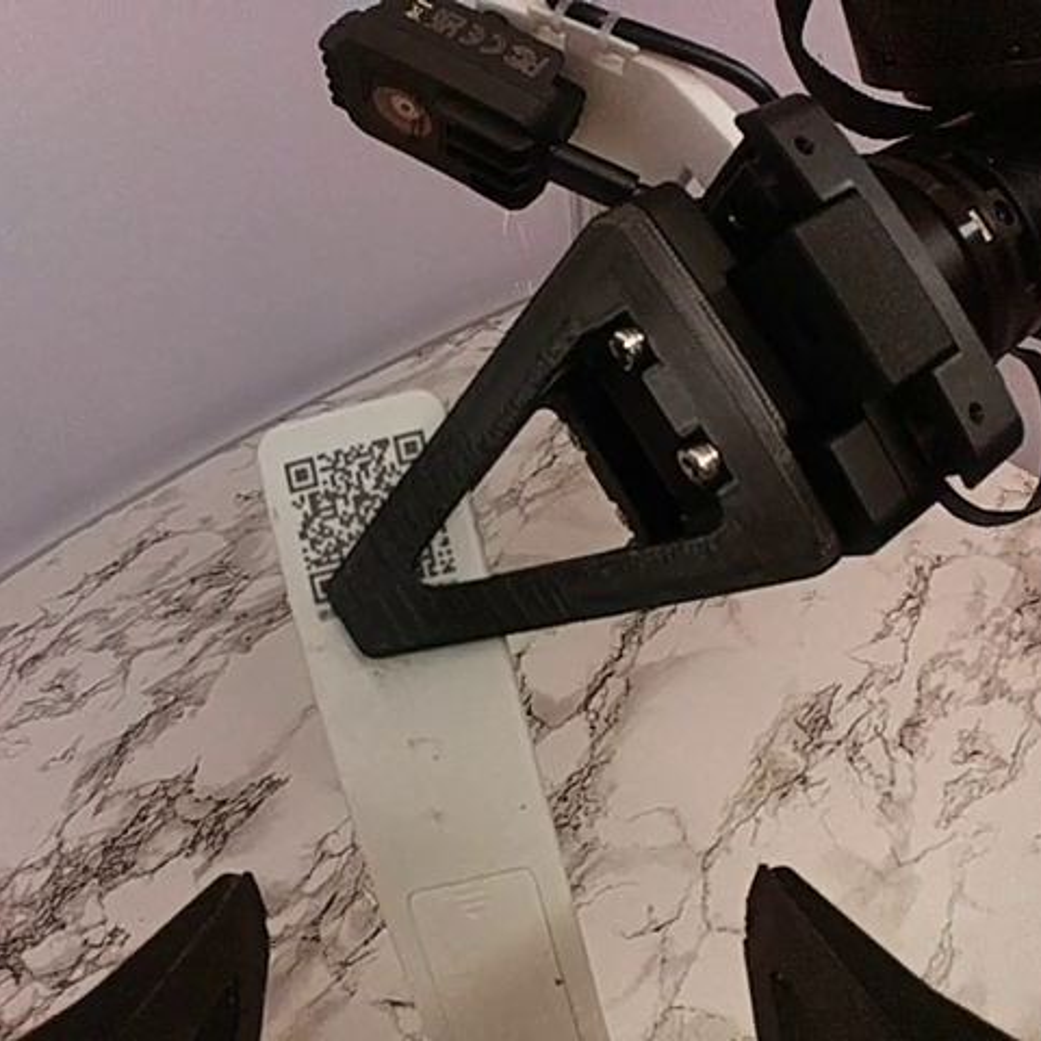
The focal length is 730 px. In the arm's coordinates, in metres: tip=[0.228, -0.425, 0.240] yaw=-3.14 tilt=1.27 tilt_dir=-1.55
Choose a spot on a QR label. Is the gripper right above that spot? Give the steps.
QR label: pixel (358, 504)
Where the gripper would land: (519, 984)
Offset right in the picture ≈ -0.022 m
Offset up in the picture ≈ 0.061 m
Picture right, in the arm's axes = (cos(yaw), sin(yaw)) = (cos(-3.14), sin(-3.14)) = (-1.000, -0.002)
Picture up, in the arm's axes = (-sin(yaw), cos(yaw)) = (0.002, -1.000)
Move = offset right · picture right + offset up · picture up = -0.022 · (-1.000, -0.002) + 0.061 · (0.002, -1.000) = (0.022, -0.061) m
Target = tip + move = (0.228, -0.425) + (0.022, -0.061) = (0.250, -0.486) m
Length of the move = √(0.022² + (-0.061)²) = 0.065 m
Lined up (within 0.02 m)? 0.065 ≥ 0.02, so no
